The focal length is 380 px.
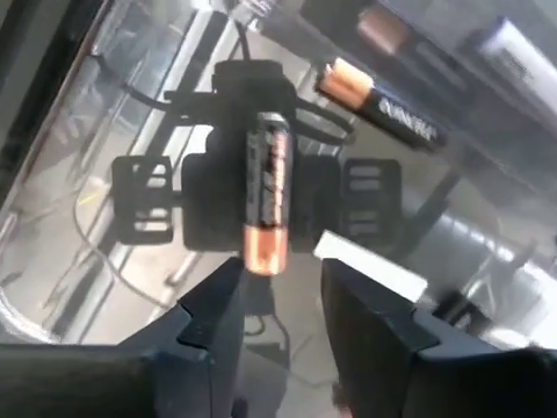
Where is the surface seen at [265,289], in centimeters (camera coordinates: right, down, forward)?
(-0.5, 3.1, 14.4)

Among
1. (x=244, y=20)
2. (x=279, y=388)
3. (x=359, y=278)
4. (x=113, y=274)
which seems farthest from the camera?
(x=279, y=388)

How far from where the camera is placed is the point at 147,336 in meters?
0.06

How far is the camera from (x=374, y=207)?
0.14 metres

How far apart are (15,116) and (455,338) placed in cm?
13.0

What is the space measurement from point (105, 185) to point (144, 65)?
0.04 meters

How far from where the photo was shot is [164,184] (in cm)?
12.9

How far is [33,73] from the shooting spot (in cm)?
10.7

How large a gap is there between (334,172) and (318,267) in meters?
0.04

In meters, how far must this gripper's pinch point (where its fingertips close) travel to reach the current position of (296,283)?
0.04

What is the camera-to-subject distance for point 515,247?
14.8cm

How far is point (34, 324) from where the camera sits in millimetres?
140

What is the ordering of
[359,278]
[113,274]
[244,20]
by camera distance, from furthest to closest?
[113,274], [244,20], [359,278]

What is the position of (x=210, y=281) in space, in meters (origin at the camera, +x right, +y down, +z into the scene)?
(-0.016, 0.017, 0.085)

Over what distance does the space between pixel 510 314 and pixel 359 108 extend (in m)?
0.10

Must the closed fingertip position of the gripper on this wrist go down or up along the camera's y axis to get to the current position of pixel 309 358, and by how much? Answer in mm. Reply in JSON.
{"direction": "down", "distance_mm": 41}

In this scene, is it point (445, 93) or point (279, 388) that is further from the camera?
point (279, 388)

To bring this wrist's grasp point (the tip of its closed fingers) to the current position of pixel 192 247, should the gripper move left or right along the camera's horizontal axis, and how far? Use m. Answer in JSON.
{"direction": "left", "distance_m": 0.033}

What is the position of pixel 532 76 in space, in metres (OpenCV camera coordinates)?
(0.080, -0.042, 0.126)

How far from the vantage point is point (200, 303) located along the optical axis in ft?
0.24

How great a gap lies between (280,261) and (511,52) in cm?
9.8

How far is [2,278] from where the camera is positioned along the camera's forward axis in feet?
0.43

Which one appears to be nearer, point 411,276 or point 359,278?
point 359,278

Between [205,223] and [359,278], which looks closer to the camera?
[359,278]

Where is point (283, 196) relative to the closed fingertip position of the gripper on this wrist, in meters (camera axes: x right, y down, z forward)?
(0.000, -0.024, 0.013)

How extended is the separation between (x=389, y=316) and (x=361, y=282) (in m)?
0.02

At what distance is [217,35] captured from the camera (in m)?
0.12
